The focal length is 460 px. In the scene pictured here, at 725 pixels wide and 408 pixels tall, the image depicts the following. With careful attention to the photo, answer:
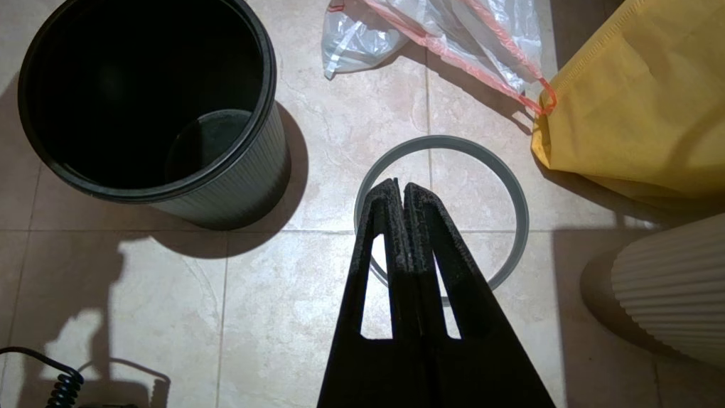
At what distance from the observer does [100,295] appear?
0.652m

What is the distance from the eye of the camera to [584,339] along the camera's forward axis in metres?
0.626

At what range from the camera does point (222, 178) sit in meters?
0.448

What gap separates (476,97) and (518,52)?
126 mm

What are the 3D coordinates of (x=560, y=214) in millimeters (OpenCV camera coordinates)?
(292, 15, 669)

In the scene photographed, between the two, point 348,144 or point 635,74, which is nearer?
point 635,74

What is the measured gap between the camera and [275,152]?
0.557 metres

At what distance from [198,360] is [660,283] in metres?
0.579

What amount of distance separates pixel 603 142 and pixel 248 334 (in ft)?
1.745

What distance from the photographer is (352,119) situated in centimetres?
71.1

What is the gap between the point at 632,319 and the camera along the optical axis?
0.554 meters

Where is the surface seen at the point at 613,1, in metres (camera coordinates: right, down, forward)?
(0.410, -0.331, 0.743)

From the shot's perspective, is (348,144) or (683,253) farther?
(348,144)

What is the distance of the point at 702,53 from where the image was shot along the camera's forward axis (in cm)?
42.1

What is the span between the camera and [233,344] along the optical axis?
63.0cm

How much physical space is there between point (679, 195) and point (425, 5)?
0.420 meters

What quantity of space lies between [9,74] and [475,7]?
28.89 inches

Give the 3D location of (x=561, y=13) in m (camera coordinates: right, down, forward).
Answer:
(0.321, -0.308, 0.738)

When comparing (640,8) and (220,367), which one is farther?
(220,367)

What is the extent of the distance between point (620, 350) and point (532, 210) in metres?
0.228

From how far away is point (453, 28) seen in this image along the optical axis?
2.113ft
